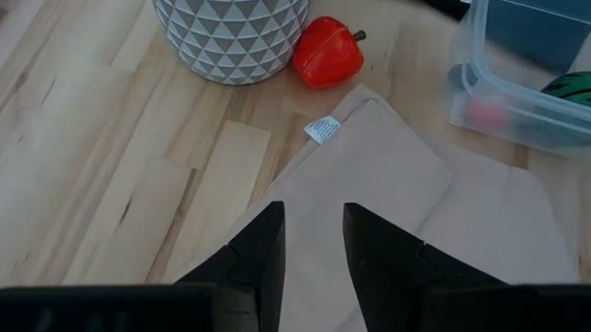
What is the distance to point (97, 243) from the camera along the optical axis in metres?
0.255

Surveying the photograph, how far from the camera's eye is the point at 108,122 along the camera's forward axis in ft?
0.939

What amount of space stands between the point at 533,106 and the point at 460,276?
0.766 ft

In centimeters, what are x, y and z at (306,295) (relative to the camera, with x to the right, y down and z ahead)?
(0.8, 9.7, 25.2)

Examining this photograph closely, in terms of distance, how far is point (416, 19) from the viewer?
35.5cm

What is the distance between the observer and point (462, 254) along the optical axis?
0.902ft

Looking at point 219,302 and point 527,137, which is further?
point 527,137

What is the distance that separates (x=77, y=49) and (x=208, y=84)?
13.0cm

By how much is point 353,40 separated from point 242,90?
4.23 inches

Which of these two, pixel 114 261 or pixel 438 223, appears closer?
pixel 114 261

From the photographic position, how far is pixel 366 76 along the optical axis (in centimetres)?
32.7

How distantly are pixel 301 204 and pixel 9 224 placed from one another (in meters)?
0.229

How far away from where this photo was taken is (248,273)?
0.062m

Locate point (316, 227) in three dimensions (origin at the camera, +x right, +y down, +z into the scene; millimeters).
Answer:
(16, 49, 269)

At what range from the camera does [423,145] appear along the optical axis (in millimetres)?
285

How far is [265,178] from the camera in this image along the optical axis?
0.284 metres

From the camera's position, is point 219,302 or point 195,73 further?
point 195,73
